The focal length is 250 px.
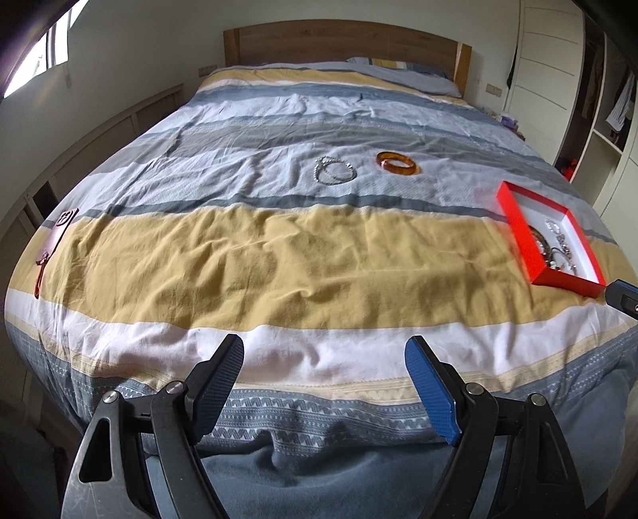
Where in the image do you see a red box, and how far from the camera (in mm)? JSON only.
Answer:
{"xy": [513, 223], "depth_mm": 303}

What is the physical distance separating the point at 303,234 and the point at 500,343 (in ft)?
0.788

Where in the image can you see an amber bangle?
[398,164]

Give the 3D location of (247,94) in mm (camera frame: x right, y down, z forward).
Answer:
(-359, -823, 879)

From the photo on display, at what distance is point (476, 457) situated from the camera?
0.040 metres

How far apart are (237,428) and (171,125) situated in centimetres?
90.9

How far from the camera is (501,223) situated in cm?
31.1

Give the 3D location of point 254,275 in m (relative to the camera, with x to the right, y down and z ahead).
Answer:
(-0.068, 0.003, 0.235)

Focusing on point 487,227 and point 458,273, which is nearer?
point 458,273

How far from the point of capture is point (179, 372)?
17.3 centimetres

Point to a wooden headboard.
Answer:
[342,40]

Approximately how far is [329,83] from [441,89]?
77.7cm

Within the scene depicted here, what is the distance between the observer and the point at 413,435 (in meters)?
0.133

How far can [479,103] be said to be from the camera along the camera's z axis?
4.658 ft

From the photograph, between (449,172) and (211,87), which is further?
(211,87)

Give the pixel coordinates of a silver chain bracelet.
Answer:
(334, 170)

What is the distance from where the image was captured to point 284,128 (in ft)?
1.650

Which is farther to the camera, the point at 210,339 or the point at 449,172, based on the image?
the point at 449,172

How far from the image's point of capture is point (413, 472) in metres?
0.119

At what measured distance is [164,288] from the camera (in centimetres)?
22.0

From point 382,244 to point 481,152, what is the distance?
1.696ft
